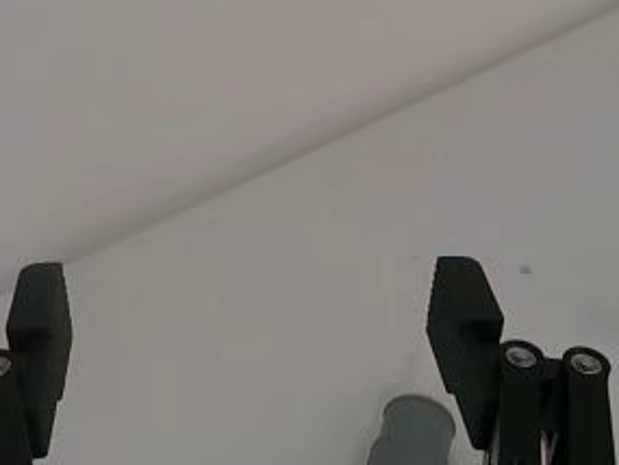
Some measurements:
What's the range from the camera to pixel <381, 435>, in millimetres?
About 293 millimetres.

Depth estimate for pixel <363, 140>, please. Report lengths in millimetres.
About 461 millimetres.

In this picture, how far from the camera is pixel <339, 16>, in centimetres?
About 45.4 centimetres.

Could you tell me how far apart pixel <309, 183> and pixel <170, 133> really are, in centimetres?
About 7.3 centimetres.

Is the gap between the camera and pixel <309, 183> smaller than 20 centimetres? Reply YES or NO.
NO.

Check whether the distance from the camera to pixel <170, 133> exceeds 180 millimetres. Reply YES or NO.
YES.

